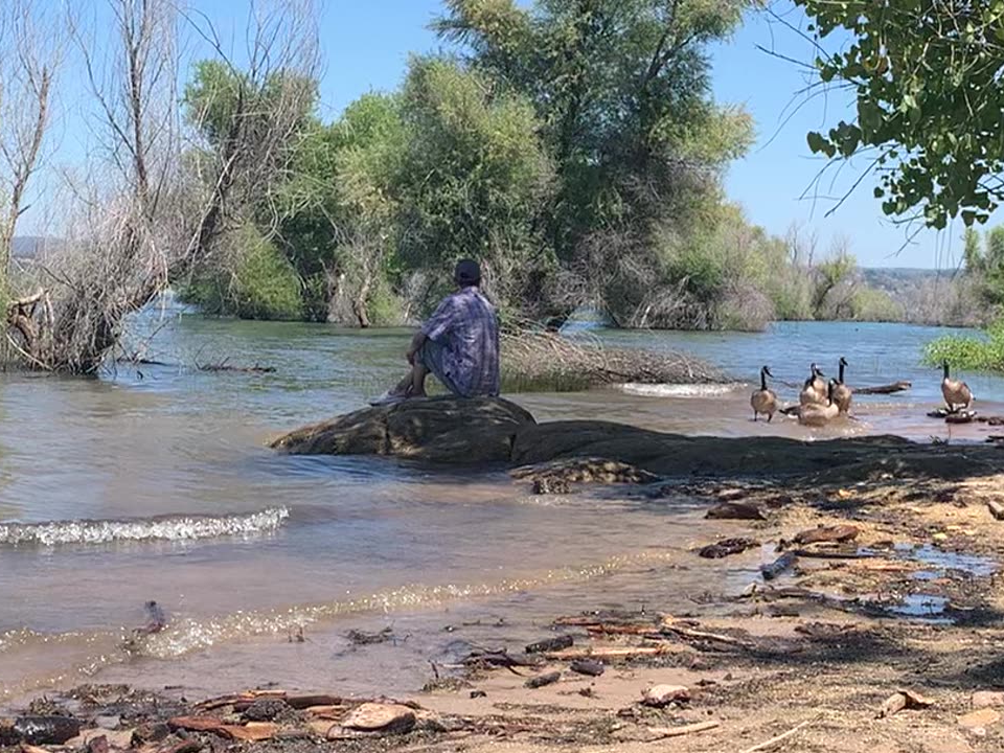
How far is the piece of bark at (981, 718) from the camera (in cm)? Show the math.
Opposite edges: (957, 723), (1000, 715)
Real size ~ 13.5 cm
Apparent size = sqrt((1000 - 957)**2 + (723 - 715)**2) = 44 px
Focal length ~ 1360 px
Distance from the camera = focal length * real size / apparent size = 1360 * 13.5 / 44 = 417.3 cm
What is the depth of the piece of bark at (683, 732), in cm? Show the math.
Opposite edges: (648, 735), (720, 723)
Real size ~ 23.7 cm
Apparent size = sqrt((720 - 648)**2 + (735 - 723)**2) = 73 px
Distance from the camera = focal length * real size / apparent size = 1360 * 23.7 / 73 = 441.5 cm
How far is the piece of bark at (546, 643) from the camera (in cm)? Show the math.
Opposite edges: (524, 651), (574, 639)
Real size ~ 23.3 cm
Apparent size = sqrt((574 - 524)**2 + (651 - 639)**2) = 51 px
Distance from the camera = focal length * real size / apparent size = 1360 * 23.3 / 51 = 621.3 cm
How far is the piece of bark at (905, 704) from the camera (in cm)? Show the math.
Opposite edges: (878, 712), (933, 701)
Real size ~ 18.4 cm
Apparent size = sqrt((933 - 878)**2 + (712 - 701)**2) = 56 px
Distance from the camera = focal length * real size / apparent size = 1360 * 18.4 / 56 = 446.9 cm
